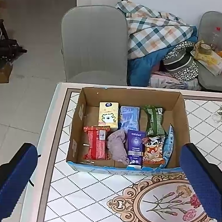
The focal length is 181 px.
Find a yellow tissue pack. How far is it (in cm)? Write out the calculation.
Location: (108, 116)
Edge pixels: (98, 114), (118, 115)
Apparent size = √((118 - 98)² + (115 - 114)²) = 20 px
Real size ≈ 6.1 cm
Depth = focal length · real size / apparent size = 181 · 6.1 / 20 = 55.2 cm
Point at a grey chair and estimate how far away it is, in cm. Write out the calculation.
Location: (94, 45)
Edge pixels: (62, 44), (127, 46)
Apparent size = √((127 - 62)² + (46 - 44)²) = 65 px
Real size ≈ 37.3 cm
Depth = focal length · real size / apparent size = 181 · 37.3 / 65 = 103.9 cm
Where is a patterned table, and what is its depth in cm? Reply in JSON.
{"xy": [94, 210], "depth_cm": 43.8}
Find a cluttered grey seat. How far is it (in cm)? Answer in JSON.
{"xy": [212, 80], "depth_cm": 109.4}
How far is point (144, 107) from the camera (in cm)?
59.8
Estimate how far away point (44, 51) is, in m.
1.971
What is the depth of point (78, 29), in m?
0.946
